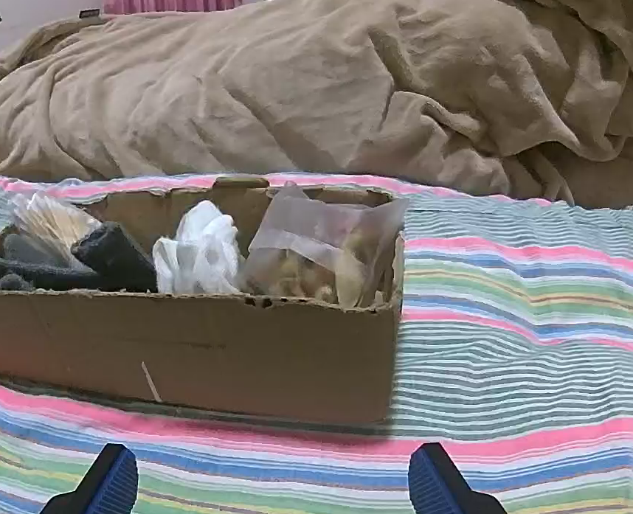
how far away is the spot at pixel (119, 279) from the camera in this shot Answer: about 20.4 centimetres
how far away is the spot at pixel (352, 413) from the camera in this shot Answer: about 19.0 centimetres
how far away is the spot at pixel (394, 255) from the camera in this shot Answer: about 19.6 centimetres
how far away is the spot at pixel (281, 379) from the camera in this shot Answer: about 18.4 centimetres
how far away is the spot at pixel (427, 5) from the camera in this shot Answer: about 41.4 centimetres
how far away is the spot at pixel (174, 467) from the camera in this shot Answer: about 18.0 centimetres
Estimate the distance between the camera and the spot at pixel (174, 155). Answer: about 46.6 centimetres
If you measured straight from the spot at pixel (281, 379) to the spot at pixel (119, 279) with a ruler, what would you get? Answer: about 9.2 centimetres
